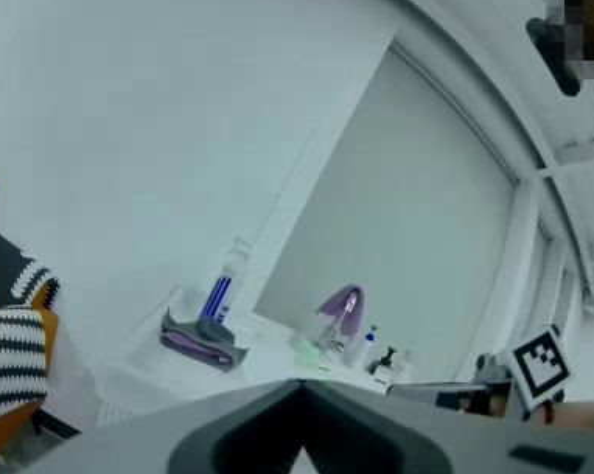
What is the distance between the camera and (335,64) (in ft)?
2.95

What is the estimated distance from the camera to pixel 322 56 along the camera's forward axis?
0.89 meters

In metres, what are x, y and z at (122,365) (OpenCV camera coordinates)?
(-0.201, 0.141, 0.207)

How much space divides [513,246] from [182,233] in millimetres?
2095

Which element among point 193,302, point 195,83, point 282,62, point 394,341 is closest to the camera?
point 193,302

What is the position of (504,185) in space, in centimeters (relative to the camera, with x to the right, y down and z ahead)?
(164.1, -45.5, 149.6)

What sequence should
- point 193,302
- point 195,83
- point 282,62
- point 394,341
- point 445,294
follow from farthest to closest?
point 445,294
point 394,341
point 282,62
point 195,83
point 193,302

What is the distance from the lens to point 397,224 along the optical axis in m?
1.14

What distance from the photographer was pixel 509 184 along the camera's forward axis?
5.000ft

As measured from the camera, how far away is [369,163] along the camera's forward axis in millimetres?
1111

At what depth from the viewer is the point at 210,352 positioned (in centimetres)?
38.3

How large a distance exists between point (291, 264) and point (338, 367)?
448mm

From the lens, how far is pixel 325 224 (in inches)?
40.42

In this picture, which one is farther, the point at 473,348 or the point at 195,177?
the point at 473,348

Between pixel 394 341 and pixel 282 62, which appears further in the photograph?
pixel 394 341

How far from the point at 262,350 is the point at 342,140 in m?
0.96

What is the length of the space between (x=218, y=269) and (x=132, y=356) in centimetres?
48.0

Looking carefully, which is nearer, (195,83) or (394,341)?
(195,83)

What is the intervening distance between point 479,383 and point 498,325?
63.77 inches

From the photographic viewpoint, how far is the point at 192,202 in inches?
27.91

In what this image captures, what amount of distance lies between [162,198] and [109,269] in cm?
28.1

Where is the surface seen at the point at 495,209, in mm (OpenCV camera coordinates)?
(1460, -245, 1430)

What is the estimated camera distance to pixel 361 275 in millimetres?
1064
